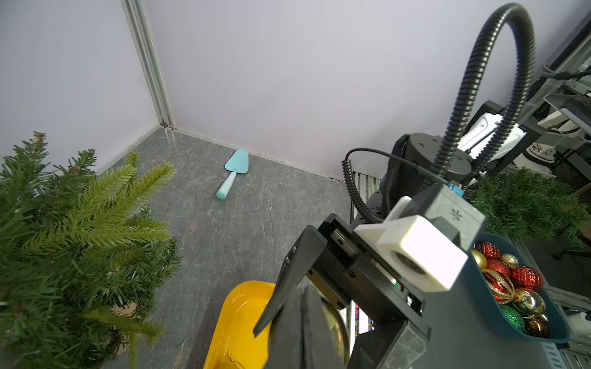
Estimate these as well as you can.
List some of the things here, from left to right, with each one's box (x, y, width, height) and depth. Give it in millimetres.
- green artificial pine branch: [38, 150, 58, 77], 197 mm
- green artificial pine branch: [85, 307, 78, 36], 203 mm
- green artificial pine branch: [105, 162, 71, 59], 215 mm
- green artificial pine branch: [125, 151, 15, 17], 258 mm
- green artificial pine branch: [128, 334, 11, 35], 228 mm
- yellow tray: [204, 281, 71, 88], 383 mm
- teal trowel: [216, 149, 32, 51], 676 mm
- red ornament ball: [476, 242, 25, 18], 588 mm
- red ornament ball: [482, 269, 33, 35], 496 mm
- red ornament ball: [486, 259, 25, 20], 548 mm
- green ornament ball: [500, 305, 25, 26], 471 mm
- red ornament ball: [511, 266, 33, 25], 515 mm

